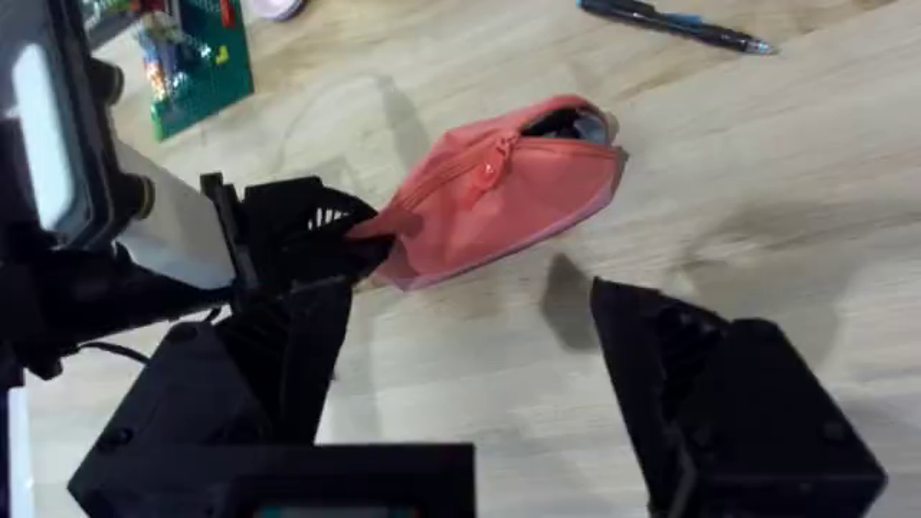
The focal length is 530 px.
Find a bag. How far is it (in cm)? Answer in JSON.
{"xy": [515, 174], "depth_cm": 35.8}
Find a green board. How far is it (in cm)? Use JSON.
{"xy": [219, 79], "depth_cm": 58.9}
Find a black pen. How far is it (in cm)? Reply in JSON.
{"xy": [740, 42], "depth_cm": 35.9}
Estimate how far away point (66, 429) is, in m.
0.695
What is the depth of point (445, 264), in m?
0.417
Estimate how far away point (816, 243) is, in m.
0.341
